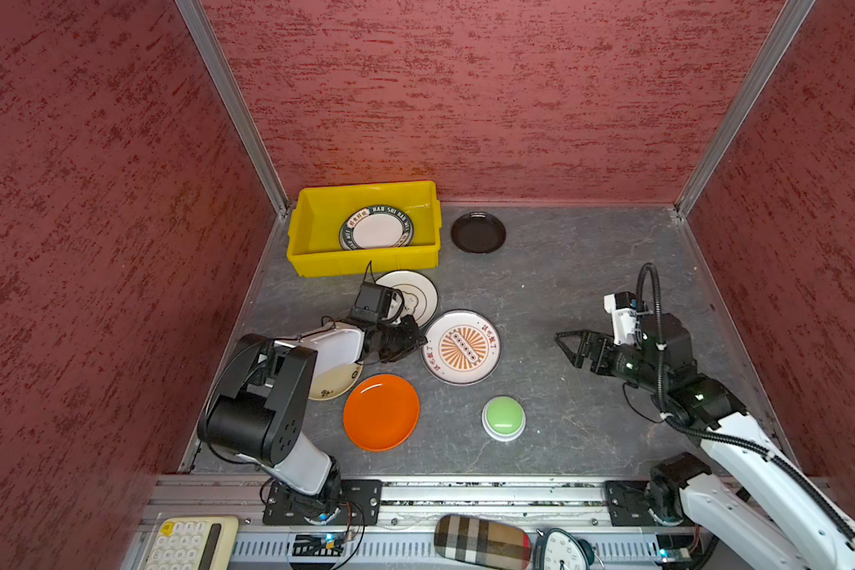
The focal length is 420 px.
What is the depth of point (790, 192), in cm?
88.2
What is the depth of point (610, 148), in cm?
113.2
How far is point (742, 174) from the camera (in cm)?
104.2
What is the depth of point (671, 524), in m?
0.72
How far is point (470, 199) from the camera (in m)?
1.28
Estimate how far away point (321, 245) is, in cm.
113.7
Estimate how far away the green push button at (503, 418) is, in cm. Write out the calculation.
Edges: (480, 418), (526, 418)
Actual size ≈ 9.1 cm
Apparent size = 526 - 480 = 46 px
Distance from the camera = focal length · actual size / apparent size = 420 · 9.1 / 46 = 83.1 cm
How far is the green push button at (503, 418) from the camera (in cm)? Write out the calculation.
Edges: (503, 395), (503, 441)
Actual size ≈ 8.8 cm
Apparent size = 441 - 395 = 46 px
Distance from the camera = focal length · actual size / apparent size = 420 · 8.8 / 46 = 80.3 cm
